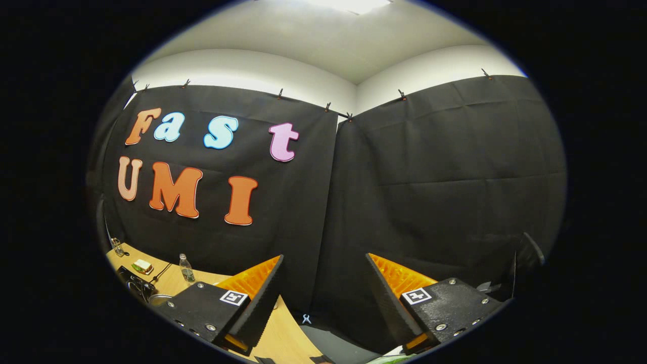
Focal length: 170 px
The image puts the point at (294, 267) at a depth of 88.3 centimeters.
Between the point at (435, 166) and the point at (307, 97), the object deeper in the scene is the point at (307, 97).
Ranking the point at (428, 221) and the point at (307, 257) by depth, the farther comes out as the point at (307, 257).
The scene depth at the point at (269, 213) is 85.0 centimeters.
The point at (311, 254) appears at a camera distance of 91.6 centimeters.
